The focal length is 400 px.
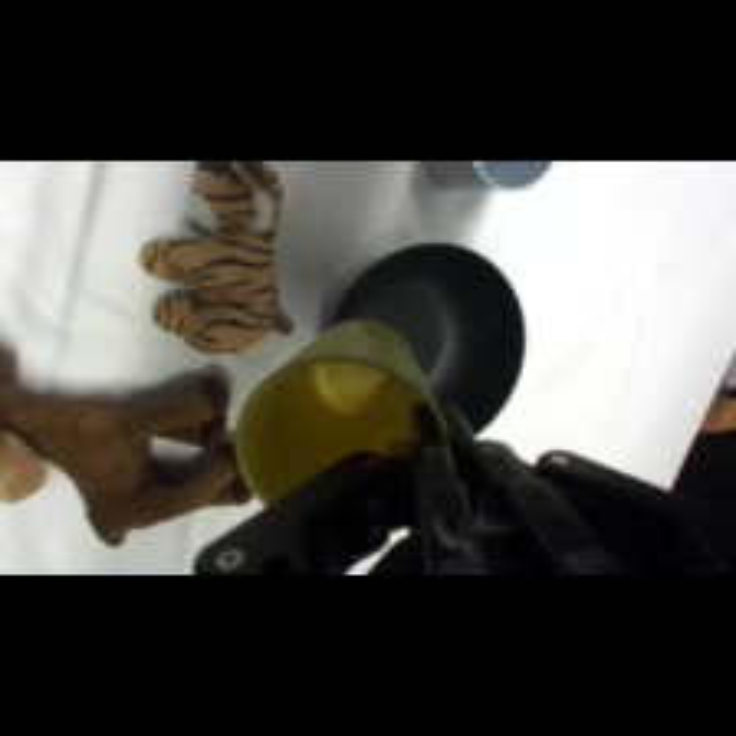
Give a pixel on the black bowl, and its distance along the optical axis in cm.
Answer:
(441,323), 37.8 cm

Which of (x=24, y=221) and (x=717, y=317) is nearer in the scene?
(x=24, y=221)

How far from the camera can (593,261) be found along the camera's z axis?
0.419m

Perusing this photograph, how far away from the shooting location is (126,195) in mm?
278

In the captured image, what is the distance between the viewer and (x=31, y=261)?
0.271 m

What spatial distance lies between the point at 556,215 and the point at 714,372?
1.133 feet

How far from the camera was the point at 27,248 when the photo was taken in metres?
0.269

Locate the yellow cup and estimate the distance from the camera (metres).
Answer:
(330, 425), 0.199 metres

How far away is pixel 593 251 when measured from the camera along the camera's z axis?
16.36 inches

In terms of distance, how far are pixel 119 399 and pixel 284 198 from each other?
0.203 meters

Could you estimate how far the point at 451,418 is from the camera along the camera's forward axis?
5.51 inches

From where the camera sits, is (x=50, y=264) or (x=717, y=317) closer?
(x=50, y=264)

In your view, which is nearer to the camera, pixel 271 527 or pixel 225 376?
pixel 271 527

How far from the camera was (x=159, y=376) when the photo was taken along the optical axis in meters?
0.316

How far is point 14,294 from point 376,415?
0.878 feet

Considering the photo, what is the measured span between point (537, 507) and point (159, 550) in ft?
1.218

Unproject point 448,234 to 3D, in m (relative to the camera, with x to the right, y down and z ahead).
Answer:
(0.072, -0.126, 0.361)

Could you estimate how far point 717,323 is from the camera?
0.506m

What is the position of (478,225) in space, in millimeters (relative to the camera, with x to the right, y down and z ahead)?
(100, -137, 367)

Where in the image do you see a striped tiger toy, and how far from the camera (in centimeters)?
[218, 264], 25.5 centimeters
